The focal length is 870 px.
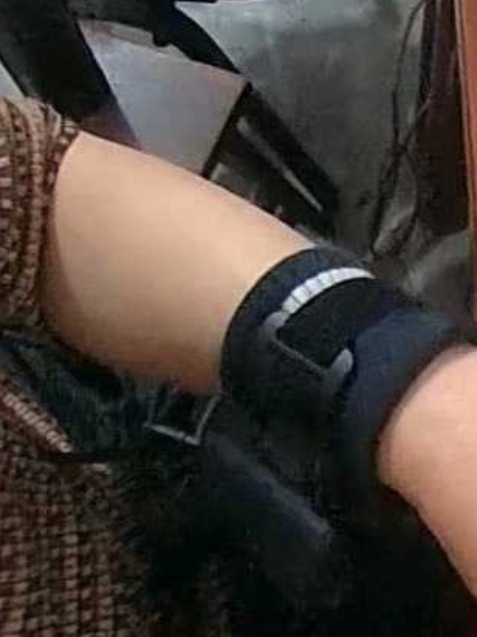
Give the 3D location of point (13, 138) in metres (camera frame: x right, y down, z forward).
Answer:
(-0.083, -0.068, 0.328)

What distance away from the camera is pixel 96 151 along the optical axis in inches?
13.56

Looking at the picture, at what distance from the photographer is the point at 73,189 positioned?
0.337 metres

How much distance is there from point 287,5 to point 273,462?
1.113 m

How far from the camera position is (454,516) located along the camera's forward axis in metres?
0.241

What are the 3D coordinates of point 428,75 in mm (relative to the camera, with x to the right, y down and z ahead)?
(172, -221, 756)

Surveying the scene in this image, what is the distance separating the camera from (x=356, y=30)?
50.71 inches

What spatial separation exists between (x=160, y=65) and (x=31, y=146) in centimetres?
43.3

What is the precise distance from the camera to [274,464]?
0.296m

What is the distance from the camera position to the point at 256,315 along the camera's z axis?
0.941 feet

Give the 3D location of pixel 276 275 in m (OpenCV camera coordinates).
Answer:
(0.013, -0.015, 0.292)

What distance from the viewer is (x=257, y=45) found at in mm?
1362

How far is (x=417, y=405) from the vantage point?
248 millimetres

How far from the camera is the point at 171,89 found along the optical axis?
0.748 metres
